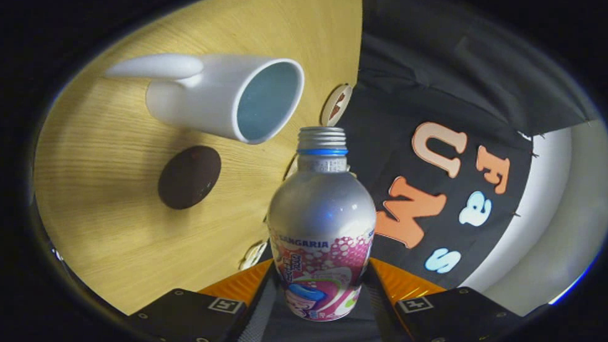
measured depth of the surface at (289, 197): 10.6 cm
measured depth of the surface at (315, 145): 10.8 cm
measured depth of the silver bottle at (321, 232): 9.5 cm
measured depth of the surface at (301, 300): 11.3 cm
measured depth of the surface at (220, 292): 8.6 cm
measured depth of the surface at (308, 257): 10.0 cm
